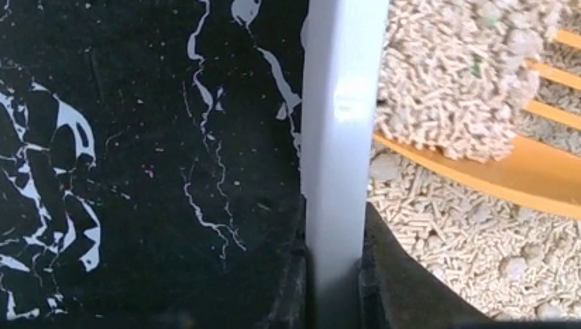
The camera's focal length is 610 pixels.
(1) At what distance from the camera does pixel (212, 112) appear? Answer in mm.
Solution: roughly 259 mm
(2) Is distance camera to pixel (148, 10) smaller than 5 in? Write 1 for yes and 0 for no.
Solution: 0
